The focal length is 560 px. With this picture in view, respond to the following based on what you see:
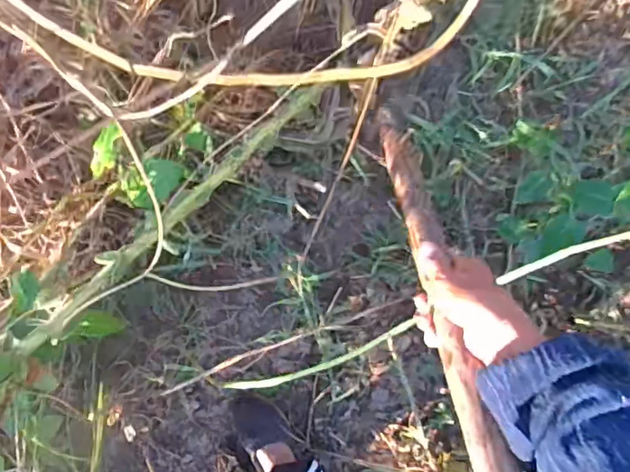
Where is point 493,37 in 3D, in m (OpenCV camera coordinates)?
(0.310, -0.358, 1.120)

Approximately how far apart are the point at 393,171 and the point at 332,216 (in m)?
0.456

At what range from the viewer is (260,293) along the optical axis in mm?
1050

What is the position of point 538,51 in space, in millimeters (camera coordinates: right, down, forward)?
(385, -327, 1118)

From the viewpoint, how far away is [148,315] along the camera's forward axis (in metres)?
1.026

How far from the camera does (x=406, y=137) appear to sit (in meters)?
0.641

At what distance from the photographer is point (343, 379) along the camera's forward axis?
1073 millimetres

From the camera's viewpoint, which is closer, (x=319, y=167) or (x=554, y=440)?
(x=554, y=440)

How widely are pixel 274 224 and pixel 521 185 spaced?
443mm

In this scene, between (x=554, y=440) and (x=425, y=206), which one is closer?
(x=554, y=440)

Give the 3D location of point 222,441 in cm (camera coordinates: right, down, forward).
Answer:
(-18.7, 40.8, 106.2)

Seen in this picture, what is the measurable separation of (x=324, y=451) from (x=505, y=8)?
0.882 m

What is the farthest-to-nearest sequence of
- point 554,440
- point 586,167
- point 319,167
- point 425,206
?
point 586,167, point 319,167, point 425,206, point 554,440

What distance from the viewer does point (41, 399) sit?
2.607 feet

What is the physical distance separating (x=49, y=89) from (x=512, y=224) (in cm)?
83.0

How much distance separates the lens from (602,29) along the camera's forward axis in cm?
117.1

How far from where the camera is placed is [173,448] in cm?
104.5

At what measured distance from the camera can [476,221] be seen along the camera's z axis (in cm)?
111.5

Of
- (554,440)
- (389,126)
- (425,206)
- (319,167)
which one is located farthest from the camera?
(319,167)

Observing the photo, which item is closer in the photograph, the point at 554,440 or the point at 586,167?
the point at 554,440

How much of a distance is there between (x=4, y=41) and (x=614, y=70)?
1.078 metres

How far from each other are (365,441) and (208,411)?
1.017 feet

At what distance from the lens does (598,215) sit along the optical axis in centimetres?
99.2
